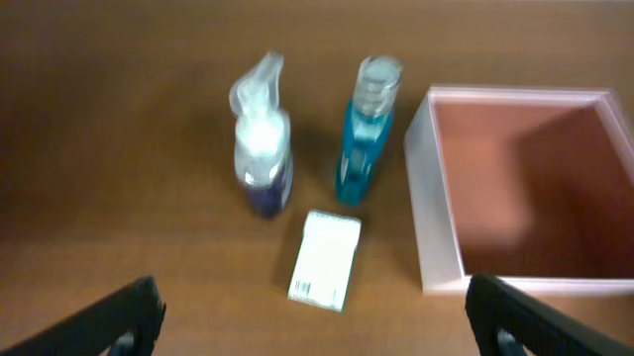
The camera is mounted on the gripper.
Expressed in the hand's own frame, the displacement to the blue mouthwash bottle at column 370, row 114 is 4 centimetres to the right, 1 centimetre up and 17 centimetres forward.
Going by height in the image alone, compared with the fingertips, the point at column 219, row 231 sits higher.
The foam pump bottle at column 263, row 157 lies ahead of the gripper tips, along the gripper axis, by 17 centimetres.
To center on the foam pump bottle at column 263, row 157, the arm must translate left.
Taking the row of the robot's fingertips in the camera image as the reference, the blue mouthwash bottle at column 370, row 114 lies above it.
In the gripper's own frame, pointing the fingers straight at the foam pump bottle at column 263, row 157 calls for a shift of 4 centimetres to the left and 3 centimetres down.
